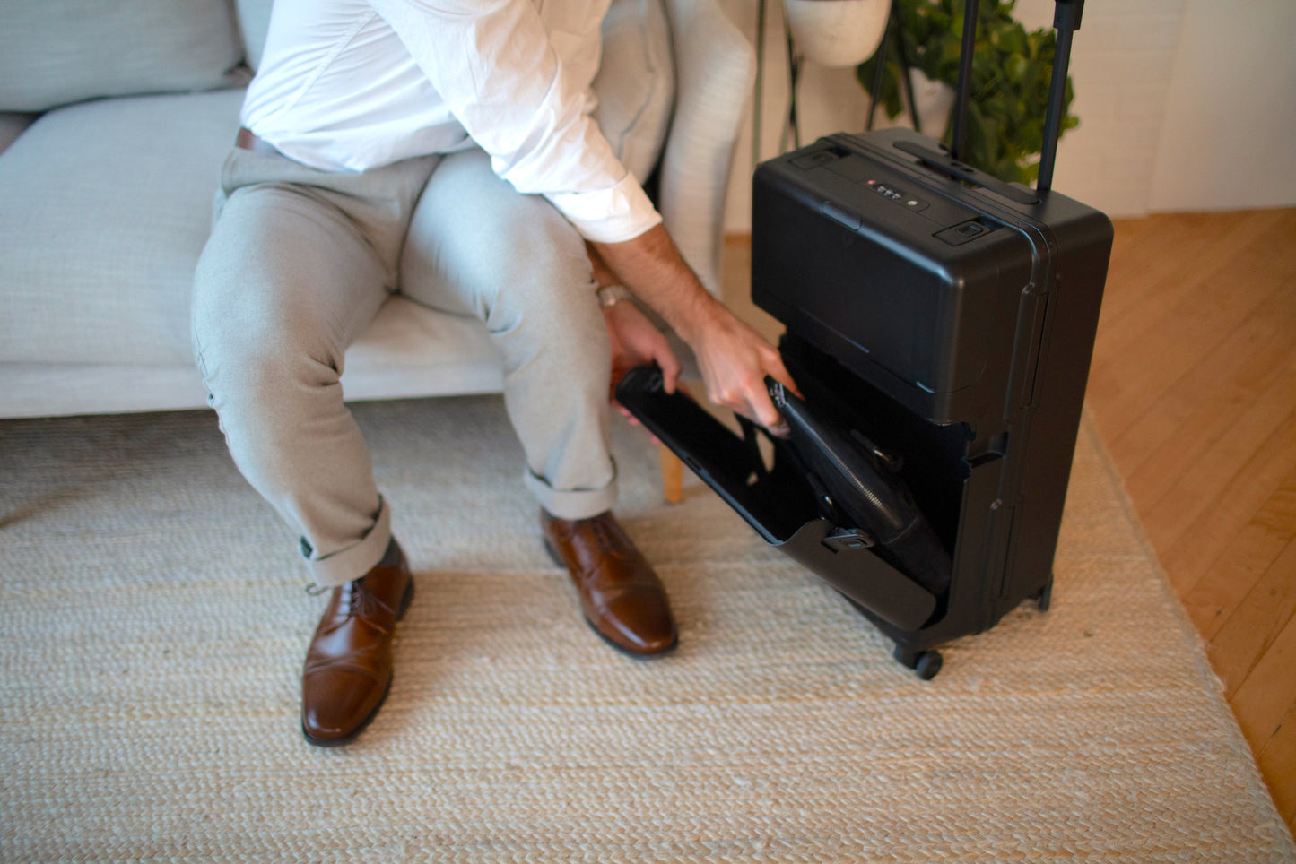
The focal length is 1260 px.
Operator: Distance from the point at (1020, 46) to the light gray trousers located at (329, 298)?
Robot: About 1.09 meters
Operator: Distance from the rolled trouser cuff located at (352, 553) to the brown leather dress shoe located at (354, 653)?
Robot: About 0.12 meters
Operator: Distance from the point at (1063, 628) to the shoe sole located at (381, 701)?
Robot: About 0.85 meters
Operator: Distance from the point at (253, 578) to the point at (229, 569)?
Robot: About 0.04 meters
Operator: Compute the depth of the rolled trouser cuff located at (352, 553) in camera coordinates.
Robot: About 1.51 meters
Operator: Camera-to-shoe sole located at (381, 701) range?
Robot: About 1.53 meters
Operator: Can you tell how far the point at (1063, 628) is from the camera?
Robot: About 1.57 meters
